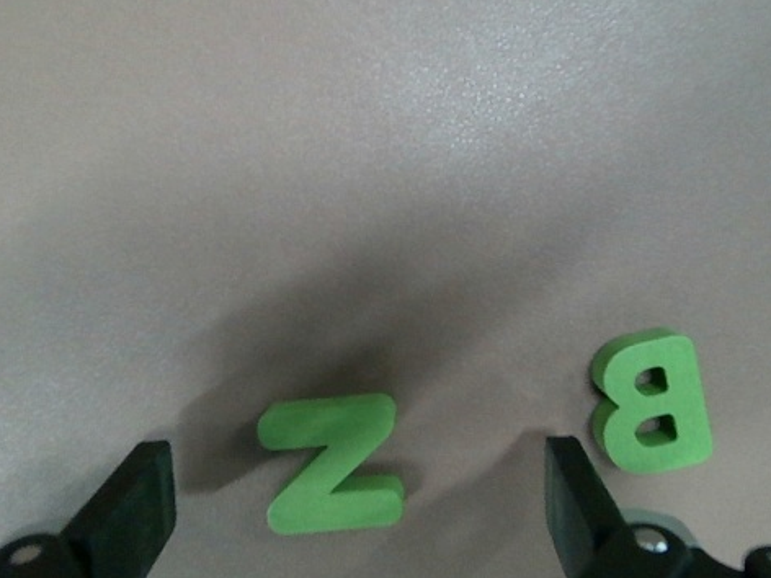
Prompt: Up or down, in the image from the gripper's camera, to point the fingers at the green letter at <650, 423>?
Response: Up.

Prompt: How much lateral travel brings the tool tip in line with the green letter at <650, 423>? Roughly is fine.
Response: Right by 7 centimeters.

